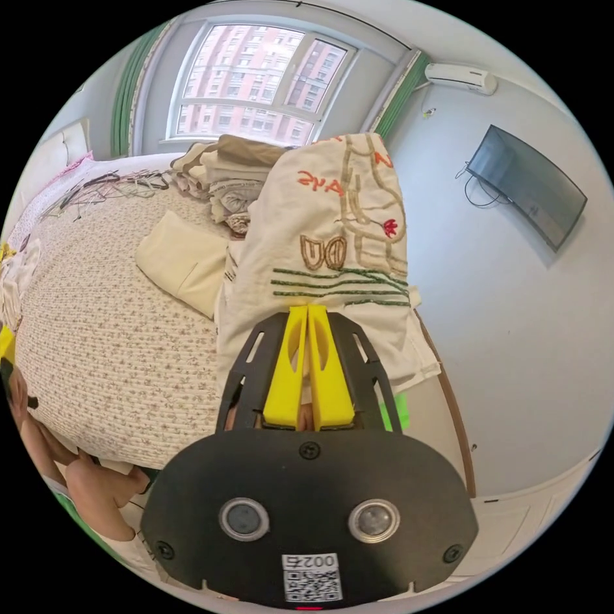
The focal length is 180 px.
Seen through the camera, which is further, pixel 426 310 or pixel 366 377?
pixel 426 310

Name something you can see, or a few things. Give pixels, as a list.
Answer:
- white short sleeve (334, 234)
- patterned bed (106, 345)

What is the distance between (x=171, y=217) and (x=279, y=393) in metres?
0.790

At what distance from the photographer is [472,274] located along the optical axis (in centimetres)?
131.3

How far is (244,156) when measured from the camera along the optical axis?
0.524m

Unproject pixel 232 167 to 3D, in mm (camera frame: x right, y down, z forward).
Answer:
(-290, -537, 557)

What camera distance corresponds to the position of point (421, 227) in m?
1.801

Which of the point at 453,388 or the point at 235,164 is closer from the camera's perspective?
the point at 235,164

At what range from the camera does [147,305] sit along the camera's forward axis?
44.0 cm

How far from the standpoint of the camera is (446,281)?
1.592 m

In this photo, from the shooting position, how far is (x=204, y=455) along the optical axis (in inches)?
1.55

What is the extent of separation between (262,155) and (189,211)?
51.0 centimetres

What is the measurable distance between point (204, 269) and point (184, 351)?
9.58 inches

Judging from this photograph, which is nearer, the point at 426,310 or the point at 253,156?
the point at 253,156

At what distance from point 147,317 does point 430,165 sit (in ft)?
9.190

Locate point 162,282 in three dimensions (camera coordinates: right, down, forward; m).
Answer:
(-0.448, -0.078, 0.464)

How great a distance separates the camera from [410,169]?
5.736ft

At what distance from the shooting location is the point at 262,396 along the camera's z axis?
65 millimetres
